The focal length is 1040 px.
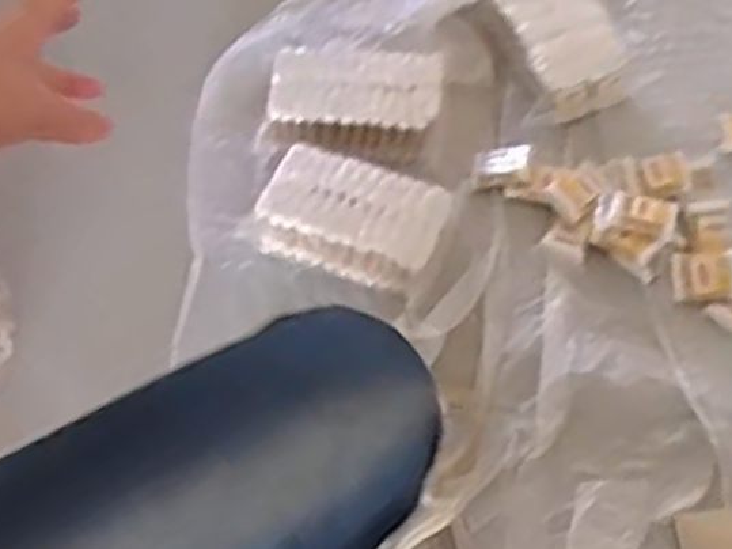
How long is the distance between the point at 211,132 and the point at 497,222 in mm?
370

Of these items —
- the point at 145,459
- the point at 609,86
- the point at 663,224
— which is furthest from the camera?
the point at 609,86

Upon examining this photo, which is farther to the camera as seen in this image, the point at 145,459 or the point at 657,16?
the point at 657,16

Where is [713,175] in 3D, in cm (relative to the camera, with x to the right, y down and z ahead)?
(40.7, -11.5, 121.3)

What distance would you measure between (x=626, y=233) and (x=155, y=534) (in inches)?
32.02

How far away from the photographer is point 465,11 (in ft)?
4.393

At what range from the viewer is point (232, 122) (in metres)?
1.285

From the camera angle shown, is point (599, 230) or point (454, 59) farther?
point (454, 59)

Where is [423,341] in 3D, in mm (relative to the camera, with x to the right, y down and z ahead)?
(63, 74, 1146)

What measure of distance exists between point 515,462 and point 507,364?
0.366 ft

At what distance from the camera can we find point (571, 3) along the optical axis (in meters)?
1.308

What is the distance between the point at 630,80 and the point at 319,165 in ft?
1.367

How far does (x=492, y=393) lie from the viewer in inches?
44.04

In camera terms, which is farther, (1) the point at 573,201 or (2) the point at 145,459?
(1) the point at 573,201

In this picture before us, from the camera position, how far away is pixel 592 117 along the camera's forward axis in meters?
1.283

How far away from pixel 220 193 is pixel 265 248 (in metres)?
0.113

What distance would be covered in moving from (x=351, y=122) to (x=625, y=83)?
35.1 cm

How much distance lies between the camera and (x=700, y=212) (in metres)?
1.186

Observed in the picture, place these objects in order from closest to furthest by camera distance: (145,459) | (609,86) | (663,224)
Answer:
(145,459), (663,224), (609,86)

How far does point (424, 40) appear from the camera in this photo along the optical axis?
1309mm

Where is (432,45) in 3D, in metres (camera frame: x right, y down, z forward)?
(0.083, -0.287, 1.308)

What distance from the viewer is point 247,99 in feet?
4.259

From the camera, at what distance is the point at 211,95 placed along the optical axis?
1.326 metres
